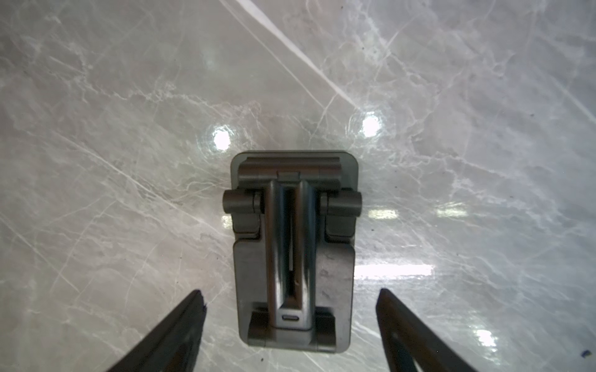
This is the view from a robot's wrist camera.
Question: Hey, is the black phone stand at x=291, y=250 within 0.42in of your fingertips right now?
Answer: no

